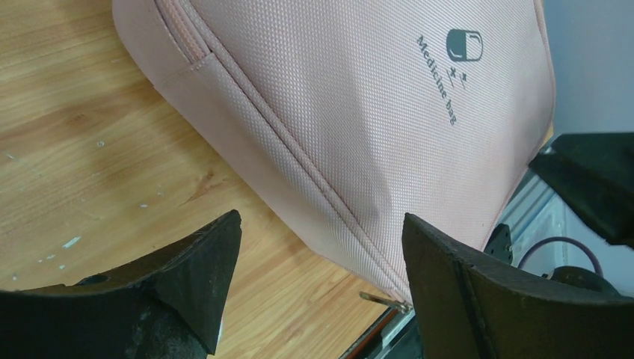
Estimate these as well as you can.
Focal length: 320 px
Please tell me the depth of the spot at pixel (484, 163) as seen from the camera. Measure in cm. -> 20.7 centimeters
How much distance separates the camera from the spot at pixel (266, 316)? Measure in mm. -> 246 millimeters
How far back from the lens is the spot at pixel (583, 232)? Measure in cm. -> 58.6 centimeters
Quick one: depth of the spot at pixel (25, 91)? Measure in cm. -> 15.1 centimeters
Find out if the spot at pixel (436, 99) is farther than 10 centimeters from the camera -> Yes
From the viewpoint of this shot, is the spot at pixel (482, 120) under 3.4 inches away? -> No
